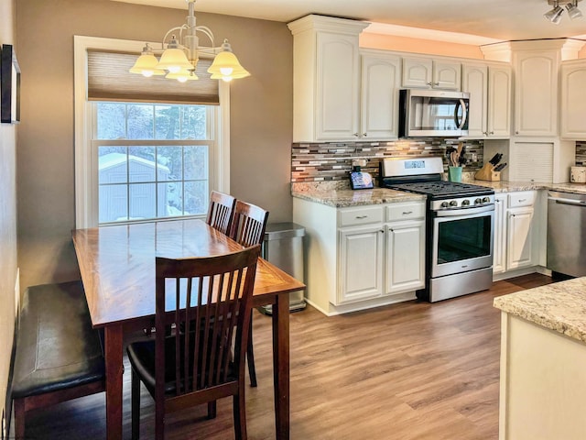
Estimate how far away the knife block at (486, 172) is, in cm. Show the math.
Opposite edges: (475, 173), (500, 173)
Actual size ≈ 27.2 cm
Size in the image = 500 − 475 = 25 px
Focal length ≈ 480 px
Depth = focal length × actual size ÷ size in the image = 480 × 27.2 ÷ 25 = 522.2 cm
